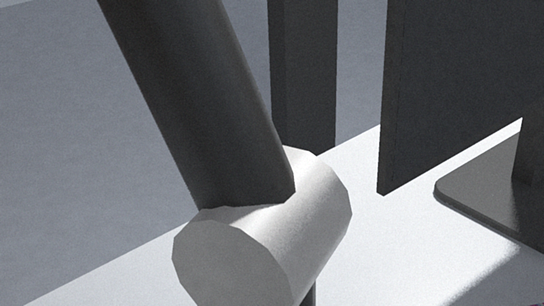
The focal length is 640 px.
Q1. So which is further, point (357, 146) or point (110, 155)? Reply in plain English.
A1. Point (110, 155) lies farther out.

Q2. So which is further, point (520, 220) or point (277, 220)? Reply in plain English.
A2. Point (520, 220) lies farther out.

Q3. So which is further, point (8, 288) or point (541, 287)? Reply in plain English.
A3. Point (8, 288) lies farther out.

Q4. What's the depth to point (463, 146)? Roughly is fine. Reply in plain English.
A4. It's roughly 549 mm from the lens.

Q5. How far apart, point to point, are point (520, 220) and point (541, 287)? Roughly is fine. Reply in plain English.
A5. Roughly 88 mm.

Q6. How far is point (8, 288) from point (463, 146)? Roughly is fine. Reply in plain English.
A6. It's about 1800 mm.

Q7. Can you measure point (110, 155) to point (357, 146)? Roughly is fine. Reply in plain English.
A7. ~2023 mm

